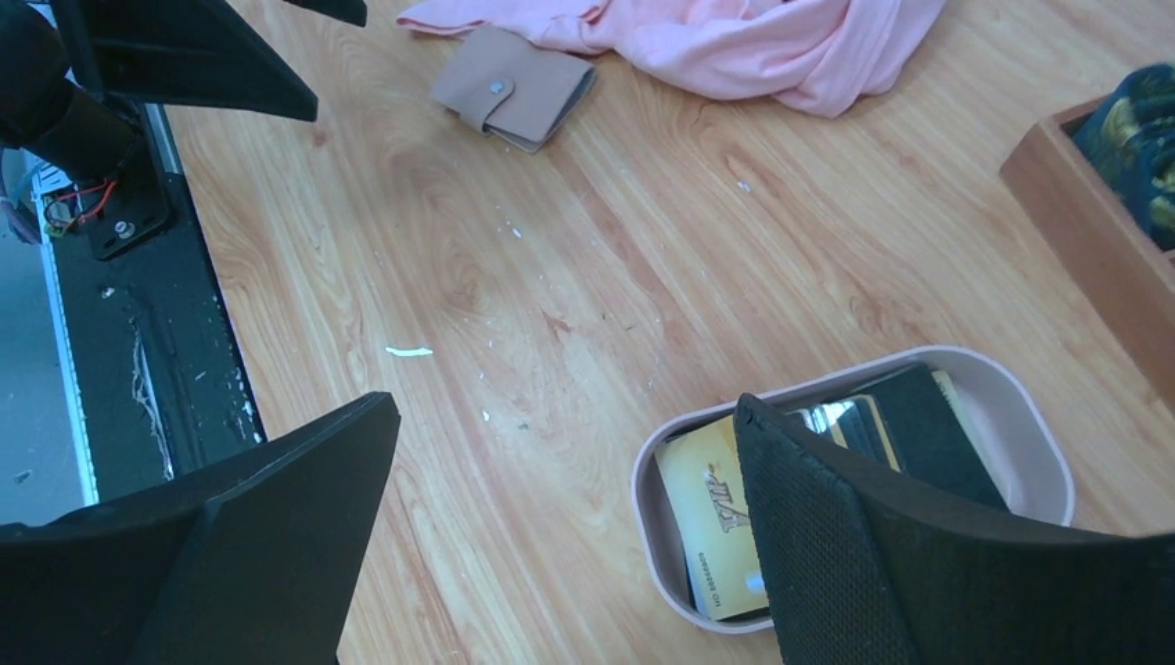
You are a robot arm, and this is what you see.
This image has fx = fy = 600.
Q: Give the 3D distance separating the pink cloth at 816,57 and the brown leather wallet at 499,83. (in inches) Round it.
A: around 8 inches
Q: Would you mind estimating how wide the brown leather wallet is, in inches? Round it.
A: around 3 inches
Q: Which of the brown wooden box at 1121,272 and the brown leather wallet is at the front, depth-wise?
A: the brown wooden box
